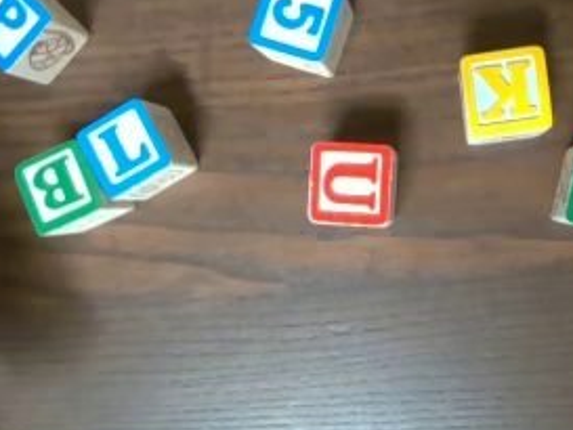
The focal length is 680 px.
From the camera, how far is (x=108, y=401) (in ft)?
1.01

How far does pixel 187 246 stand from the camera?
0.30m

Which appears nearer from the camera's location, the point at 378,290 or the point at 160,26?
the point at 378,290

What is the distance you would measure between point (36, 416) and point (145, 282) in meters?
0.08

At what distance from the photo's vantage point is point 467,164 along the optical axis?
10.65 inches

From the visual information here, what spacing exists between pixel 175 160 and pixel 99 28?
0.08 meters

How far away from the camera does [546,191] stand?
0.26m

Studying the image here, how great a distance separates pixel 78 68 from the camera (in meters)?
0.31

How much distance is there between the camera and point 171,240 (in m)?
0.30

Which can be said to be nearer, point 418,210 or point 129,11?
point 418,210

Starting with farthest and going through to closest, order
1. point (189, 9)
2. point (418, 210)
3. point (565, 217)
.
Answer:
1. point (189, 9)
2. point (418, 210)
3. point (565, 217)

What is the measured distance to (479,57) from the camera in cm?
24.0

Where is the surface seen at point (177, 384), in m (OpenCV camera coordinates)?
(-0.046, 0.074, 0.301)

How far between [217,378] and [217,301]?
3.4 cm

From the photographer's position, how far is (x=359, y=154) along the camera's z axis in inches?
9.85

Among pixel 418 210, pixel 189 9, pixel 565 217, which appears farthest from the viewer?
pixel 189 9

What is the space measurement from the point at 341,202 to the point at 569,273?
0.10 m

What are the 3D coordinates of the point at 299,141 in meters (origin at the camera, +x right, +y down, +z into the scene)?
(0.006, -0.031, 0.287)

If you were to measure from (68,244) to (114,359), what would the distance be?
0.06 metres

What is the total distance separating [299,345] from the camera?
11.34 inches

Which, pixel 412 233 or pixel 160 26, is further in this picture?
pixel 160 26

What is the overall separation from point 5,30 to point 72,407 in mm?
162

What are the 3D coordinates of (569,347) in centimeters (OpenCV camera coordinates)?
(11.4, 5.3, 26.2)
